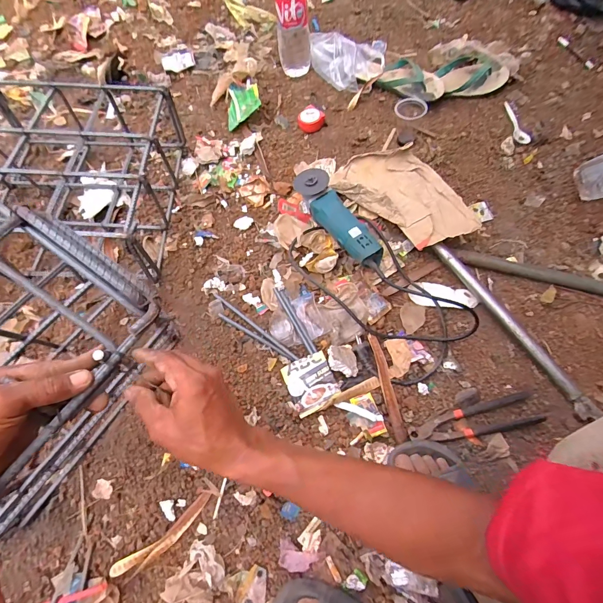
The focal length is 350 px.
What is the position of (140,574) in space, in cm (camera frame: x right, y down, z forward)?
(-24.4, 41.4, 53.3)

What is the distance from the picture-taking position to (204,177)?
0.839 metres

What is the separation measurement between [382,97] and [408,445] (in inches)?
34.07

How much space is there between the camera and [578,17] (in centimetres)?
106.1

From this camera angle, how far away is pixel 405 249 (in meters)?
0.733

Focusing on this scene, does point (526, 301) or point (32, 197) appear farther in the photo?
point (32, 197)

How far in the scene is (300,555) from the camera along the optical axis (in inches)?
20.51

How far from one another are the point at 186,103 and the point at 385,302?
2.571 feet

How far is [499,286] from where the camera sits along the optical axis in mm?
694

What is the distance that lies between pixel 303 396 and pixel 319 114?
69.9 centimetres

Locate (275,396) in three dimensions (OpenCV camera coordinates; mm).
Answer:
(-47, 169, 623)

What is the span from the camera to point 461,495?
292mm

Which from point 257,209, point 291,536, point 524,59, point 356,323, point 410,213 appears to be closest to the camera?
point 291,536

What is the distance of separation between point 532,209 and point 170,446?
854 millimetres

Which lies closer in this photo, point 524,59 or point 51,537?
point 51,537

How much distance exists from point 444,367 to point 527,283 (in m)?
0.255

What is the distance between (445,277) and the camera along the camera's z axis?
2.304 feet

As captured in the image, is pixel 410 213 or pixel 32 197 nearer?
pixel 410 213

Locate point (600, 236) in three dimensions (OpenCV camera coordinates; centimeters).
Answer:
(62.5, -13.7, 73.5)

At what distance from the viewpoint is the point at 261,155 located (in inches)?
34.76

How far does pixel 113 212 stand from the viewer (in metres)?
0.795

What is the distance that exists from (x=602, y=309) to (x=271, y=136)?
2.706 ft

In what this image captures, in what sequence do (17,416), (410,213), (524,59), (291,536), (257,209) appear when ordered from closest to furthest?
1. (17,416)
2. (291,536)
3. (410,213)
4. (257,209)
5. (524,59)
